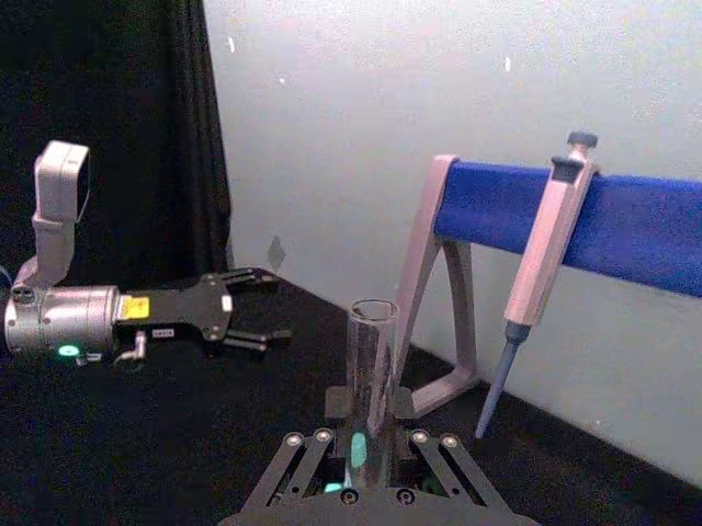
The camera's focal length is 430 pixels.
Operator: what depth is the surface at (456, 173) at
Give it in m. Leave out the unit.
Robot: 0.386
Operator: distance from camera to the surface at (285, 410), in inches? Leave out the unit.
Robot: 18.4
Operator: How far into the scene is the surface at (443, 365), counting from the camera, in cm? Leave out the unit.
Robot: 56.4
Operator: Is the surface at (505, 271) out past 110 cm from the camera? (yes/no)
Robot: No.
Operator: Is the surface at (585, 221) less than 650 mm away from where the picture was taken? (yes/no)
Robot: Yes.
